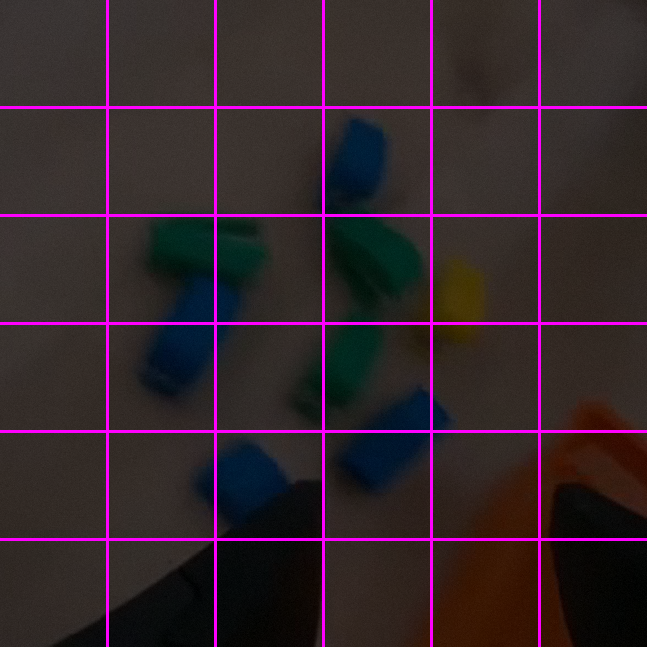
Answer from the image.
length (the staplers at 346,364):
0.04 meters
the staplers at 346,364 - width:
0.02 meters
